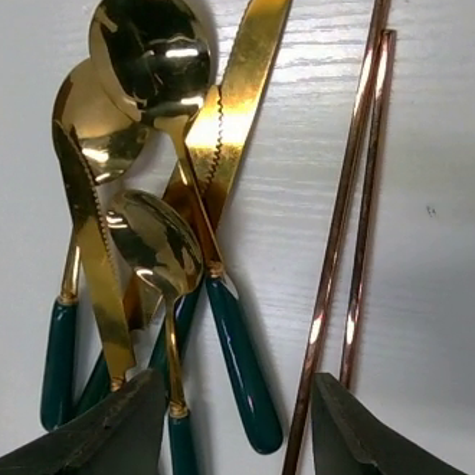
Question: If this photo were printed on thin paper and viewed from the back against a light, which side would the spoon located at (153, 239) be on, right or left?
Answer: Right

Question: For a viewer looking at a mirror reflection of this photo, which item sits on the left-hand side, the spoon located at (153, 239) or the teal handle located at (249, 383)?
Answer: The teal handle

